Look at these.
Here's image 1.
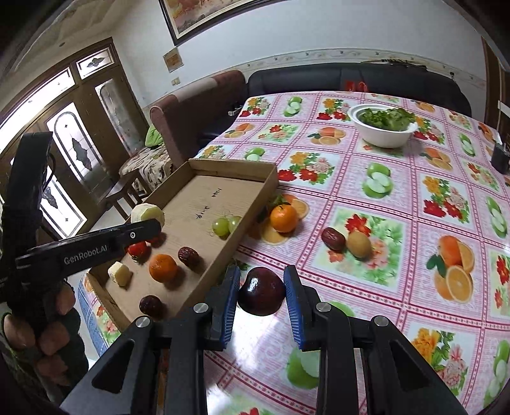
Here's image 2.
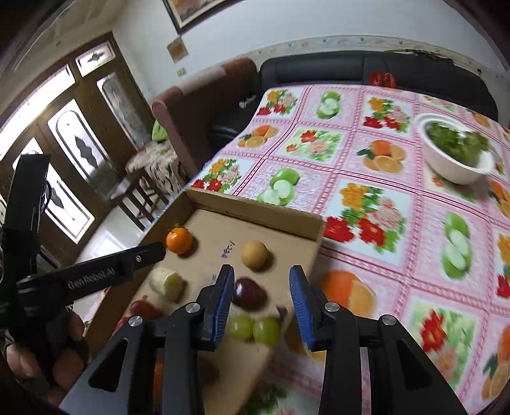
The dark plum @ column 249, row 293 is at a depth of 0.163 m.
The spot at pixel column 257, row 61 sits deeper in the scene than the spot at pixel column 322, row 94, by 0.996 m.
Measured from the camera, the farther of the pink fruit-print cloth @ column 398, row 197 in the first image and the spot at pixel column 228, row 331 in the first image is the pink fruit-print cloth @ column 398, row 197 in the first image.
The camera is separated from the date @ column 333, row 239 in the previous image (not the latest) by 0.199 m.
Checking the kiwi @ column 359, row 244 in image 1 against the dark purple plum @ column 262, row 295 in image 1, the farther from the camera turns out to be the kiwi.
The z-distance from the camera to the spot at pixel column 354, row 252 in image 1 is 0.186 m.
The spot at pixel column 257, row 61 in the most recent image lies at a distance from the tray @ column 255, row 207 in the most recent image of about 1.813 m.
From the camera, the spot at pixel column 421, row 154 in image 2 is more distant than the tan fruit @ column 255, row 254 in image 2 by 0.037 m.
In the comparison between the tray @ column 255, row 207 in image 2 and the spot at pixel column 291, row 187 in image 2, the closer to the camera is the tray @ column 255, row 207 in image 2.
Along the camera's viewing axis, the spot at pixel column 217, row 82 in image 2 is 1.135 m out.
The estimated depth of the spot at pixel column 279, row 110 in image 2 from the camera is 0.391 m.
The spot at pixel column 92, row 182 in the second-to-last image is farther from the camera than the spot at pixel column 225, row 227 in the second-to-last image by 1.846 m.
